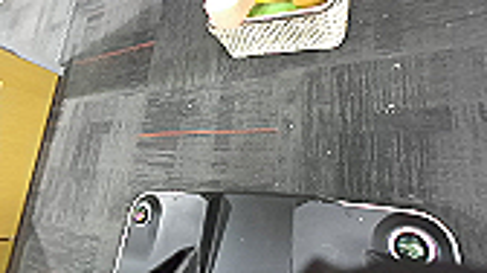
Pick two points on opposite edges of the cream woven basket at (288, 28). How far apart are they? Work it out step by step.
Real span ~ 39.5 cm
Endpoints: (216, 35), (346, 23)
Span in the image = sqrt((346 - 216)**2 + (35 - 23)**2) = 131 px
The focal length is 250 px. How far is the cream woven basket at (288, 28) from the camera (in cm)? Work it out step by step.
Distance from the camera = focal length * real span / span in the image = 250 * 39.5 / 131 = 75.4 cm
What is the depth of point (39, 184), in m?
1.342
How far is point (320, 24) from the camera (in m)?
0.683
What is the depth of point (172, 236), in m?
0.549
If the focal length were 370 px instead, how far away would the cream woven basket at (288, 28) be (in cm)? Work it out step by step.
Distance from the camera = focal length * real span / span in the image = 370 * 39.5 / 131 = 111.6 cm
